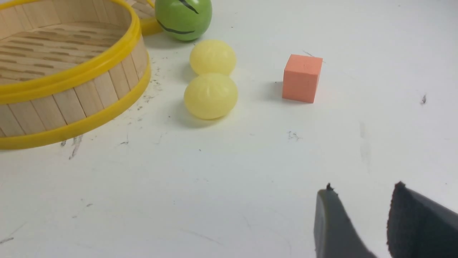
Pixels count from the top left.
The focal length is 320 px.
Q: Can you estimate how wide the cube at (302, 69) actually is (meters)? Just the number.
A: 0.036
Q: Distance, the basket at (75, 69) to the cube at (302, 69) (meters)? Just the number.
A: 0.218
